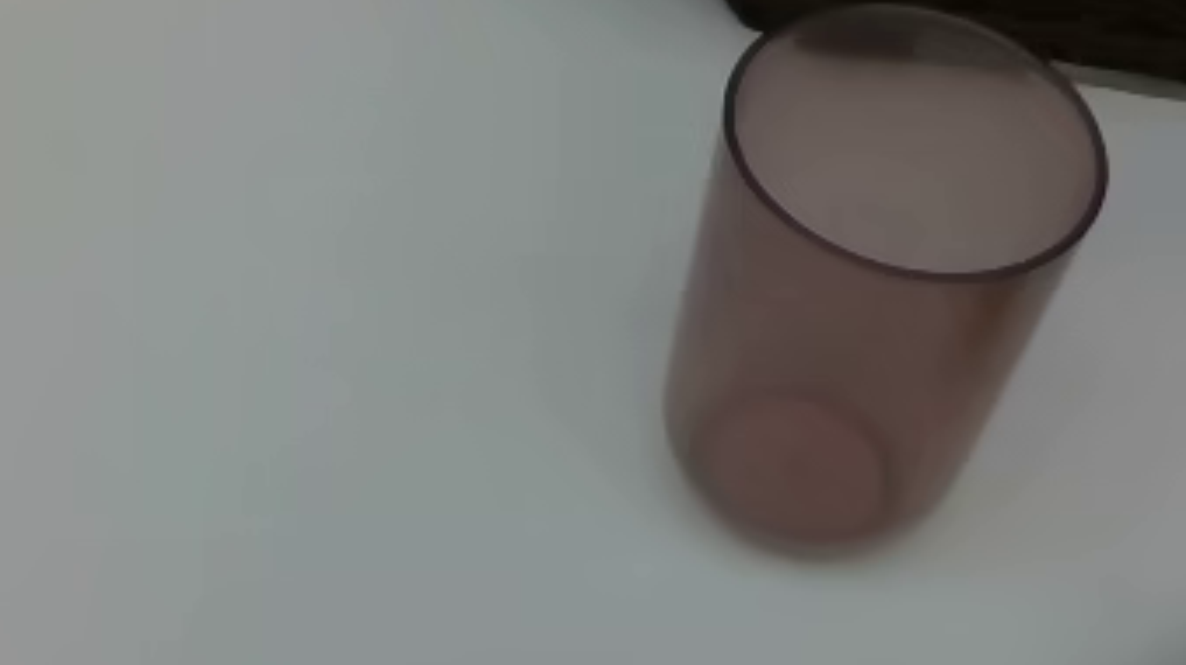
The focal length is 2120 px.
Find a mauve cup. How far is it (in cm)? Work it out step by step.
Position in the image: (907, 187)
Edge pixels: (717, 511), (978, 27)
Size in the image = sqrt((978 - 717)^2 + (511 - 27)^2) = 550 px
Physical size: about 10.7 cm
Distance = focal length * physical size / size in the image = 2120 * 10.7 / 550 = 41.2 cm
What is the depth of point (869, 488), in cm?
40.9
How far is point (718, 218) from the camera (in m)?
0.38
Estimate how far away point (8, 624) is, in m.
0.41
